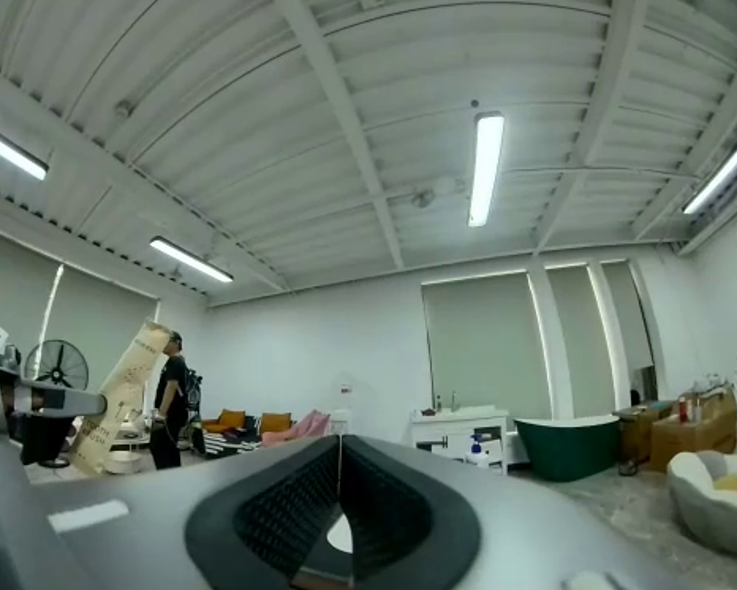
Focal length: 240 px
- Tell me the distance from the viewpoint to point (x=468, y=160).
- 181 cm
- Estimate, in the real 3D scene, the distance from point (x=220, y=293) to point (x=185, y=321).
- 80 cm
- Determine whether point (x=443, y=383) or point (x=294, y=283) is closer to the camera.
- point (x=443, y=383)
